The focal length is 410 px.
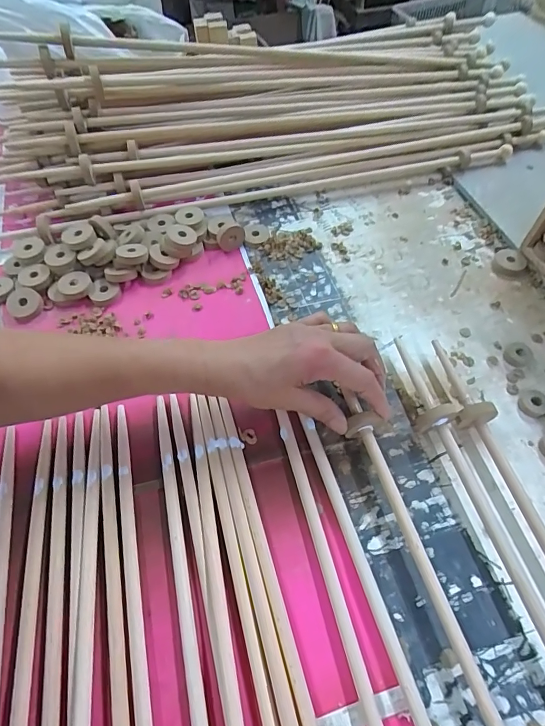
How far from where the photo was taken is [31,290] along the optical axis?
45.3 cm

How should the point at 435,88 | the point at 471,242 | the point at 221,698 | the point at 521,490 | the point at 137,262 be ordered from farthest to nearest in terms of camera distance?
1. the point at 435,88
2. the point at 471,242
3. the point at 137,262
4. the point at 521,490
5. the point at 221,698

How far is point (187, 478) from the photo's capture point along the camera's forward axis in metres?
0.34

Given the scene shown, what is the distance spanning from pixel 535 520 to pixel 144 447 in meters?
0.33

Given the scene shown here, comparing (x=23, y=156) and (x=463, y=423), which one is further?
(x=23, y=156)

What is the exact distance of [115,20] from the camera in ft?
2.41

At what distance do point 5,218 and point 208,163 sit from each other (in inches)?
10.58

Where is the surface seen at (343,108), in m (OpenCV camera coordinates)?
(0.094, -0.340, 0.549)

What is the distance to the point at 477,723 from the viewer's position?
0.27 meters

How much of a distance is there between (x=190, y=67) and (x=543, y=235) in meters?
0.48

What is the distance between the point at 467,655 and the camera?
0.28 meters

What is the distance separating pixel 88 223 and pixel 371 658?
0.50 metres

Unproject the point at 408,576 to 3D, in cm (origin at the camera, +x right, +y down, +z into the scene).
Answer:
(10.4, 16.3, 31.6)

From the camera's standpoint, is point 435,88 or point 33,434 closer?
point 33,434

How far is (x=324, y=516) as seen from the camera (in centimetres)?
33.9

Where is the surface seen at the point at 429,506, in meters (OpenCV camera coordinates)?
(0.131, 0.119, 0.344)

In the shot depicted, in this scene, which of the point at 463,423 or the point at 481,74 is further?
the point at 481,74

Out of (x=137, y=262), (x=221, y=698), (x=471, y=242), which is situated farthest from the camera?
(x=471, y=242)

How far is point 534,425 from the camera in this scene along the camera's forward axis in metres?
0.38

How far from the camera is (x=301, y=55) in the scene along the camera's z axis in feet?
1.80

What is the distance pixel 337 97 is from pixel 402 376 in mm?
399

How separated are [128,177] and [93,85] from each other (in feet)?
0.39

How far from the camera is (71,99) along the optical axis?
0.51 metres
